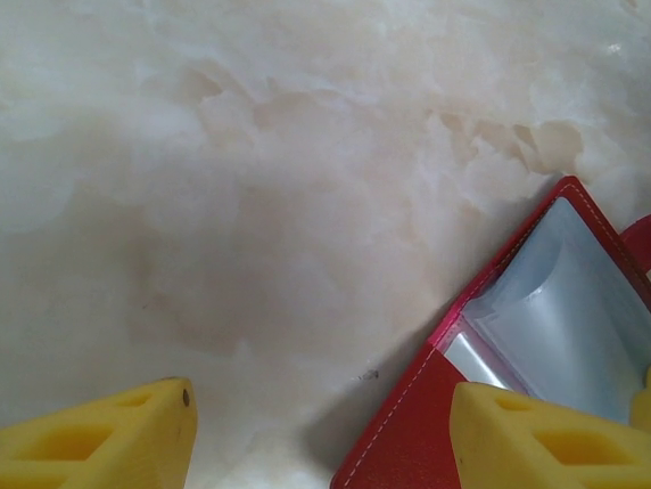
Query: What's the range from the camera to the spot at pixel 216,461? [cm] Just the number.
Result: 13.0
Query: What's the range from the camera to the spot at pixel 479,35? [cm] Just the number.
Result: 19.0
Query: Give the depth of the spot at pixel 262,275 relative to the camera. [cm] Just the number.
Result: 14.2
Query: Under 20 centimeters from the camera, the spot at pixel 231,335? Answer yes or no.
Result: yes
